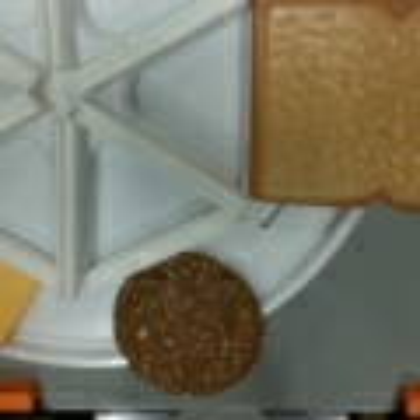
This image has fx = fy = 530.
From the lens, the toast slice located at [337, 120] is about 207 millimeters away.
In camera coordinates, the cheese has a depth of 251 millimeters.
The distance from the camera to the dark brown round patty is 255 millimeters.
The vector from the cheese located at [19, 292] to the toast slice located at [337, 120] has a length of 164 millimeters.
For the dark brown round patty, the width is 71 millimeters.
